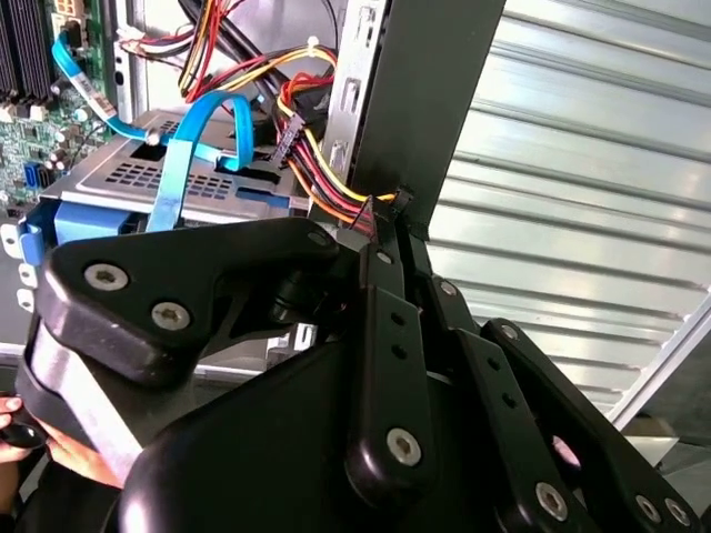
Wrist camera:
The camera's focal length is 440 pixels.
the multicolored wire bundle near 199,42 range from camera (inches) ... 8.9
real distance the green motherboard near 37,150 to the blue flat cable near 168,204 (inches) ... 9.7
